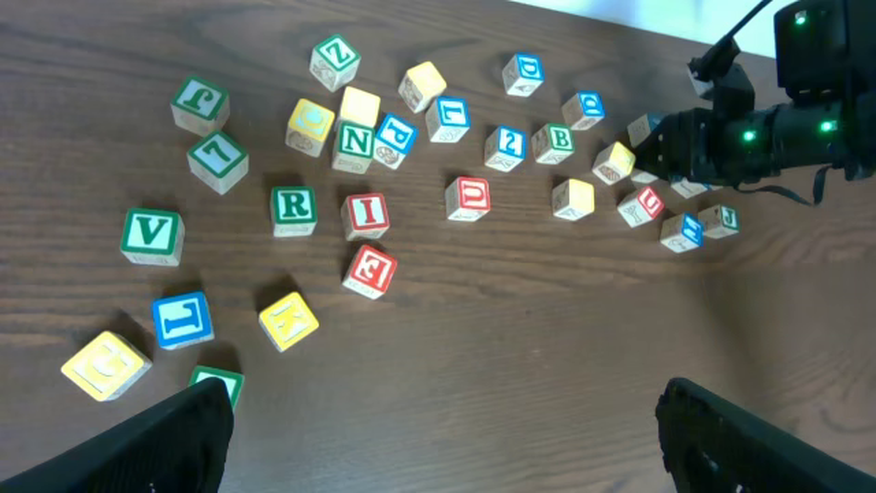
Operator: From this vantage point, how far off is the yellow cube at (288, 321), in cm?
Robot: 30.7 cm
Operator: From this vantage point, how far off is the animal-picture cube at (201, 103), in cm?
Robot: 32.5 cm
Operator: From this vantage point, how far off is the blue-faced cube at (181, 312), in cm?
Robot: 28.3 cm
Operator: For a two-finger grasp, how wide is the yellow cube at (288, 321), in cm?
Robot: 3.3 cm
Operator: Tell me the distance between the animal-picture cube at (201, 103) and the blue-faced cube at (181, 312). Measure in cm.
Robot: 15.4 cm
